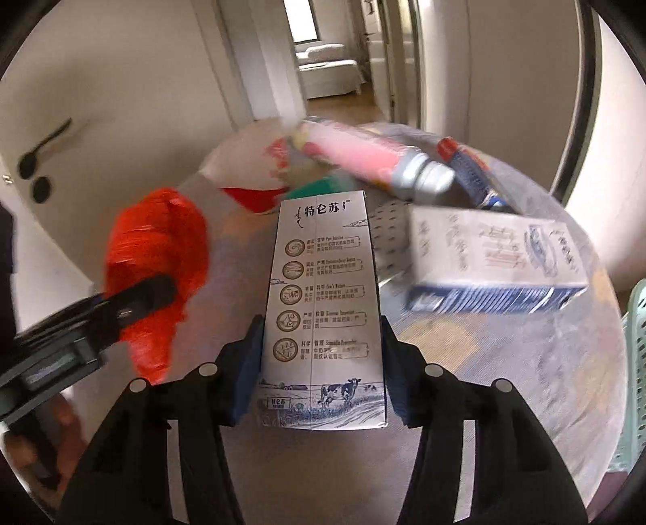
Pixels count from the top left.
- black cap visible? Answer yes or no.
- No.
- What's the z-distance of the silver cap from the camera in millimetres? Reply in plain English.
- It's 164 millimetres away.
